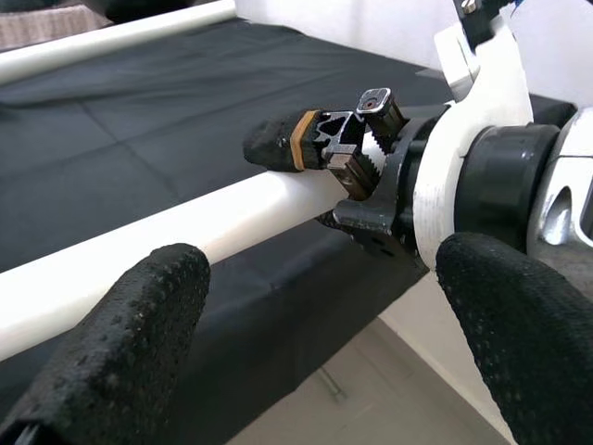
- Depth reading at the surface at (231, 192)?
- Maybe 16.5 centimetres.
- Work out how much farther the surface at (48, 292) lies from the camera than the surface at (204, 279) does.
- Roughly 3.4 centimetres farther from the camera.
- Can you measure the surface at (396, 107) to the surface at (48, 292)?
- About 14.2 centimetres.
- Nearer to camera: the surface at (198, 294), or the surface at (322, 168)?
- Looks like the surface at (198, 294).
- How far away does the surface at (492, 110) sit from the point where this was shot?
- The surface at (492, 110) sits about 12.9 centimetres away.
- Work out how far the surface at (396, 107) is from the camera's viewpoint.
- Somewhere near 13.6 centimetres.
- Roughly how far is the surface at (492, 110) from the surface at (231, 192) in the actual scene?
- The distance is about 10.6 centimetres.
